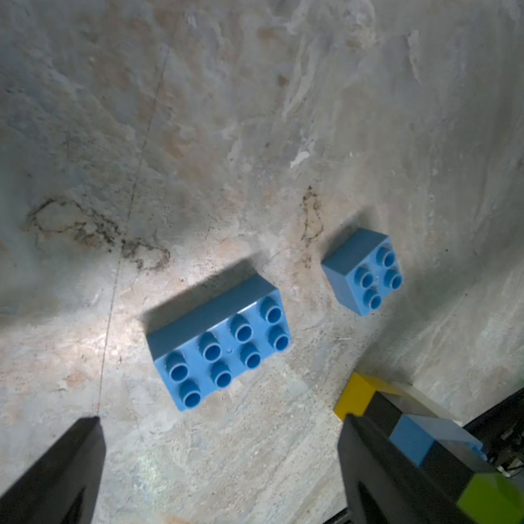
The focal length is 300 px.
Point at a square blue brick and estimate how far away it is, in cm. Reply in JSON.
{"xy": [362, 269], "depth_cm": 15.4}
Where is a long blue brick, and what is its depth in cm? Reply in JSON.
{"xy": [219, 342], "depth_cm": 13.1}
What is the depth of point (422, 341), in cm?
23.3
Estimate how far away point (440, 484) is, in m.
0.17
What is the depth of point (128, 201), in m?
0.12
